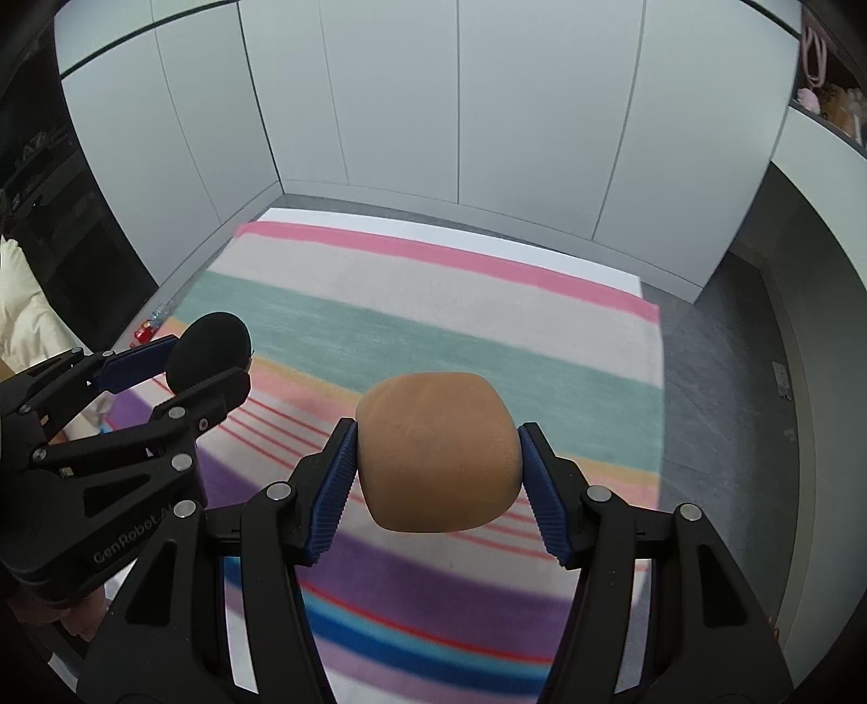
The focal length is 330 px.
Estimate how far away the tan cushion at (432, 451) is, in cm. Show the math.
Real size ≈ 5.3 cm
Edges: (358, 456), (520, 447)
Size in the image = sqrt((520 - 358)^2 + (456 - 447)^2) = 162 px
Distance = focal length * real size / size in the image = 330 * 5.3 / 162 = 10.8 cm
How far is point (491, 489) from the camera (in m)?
0.097
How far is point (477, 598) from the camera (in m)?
0.176
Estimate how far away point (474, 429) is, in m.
0.105
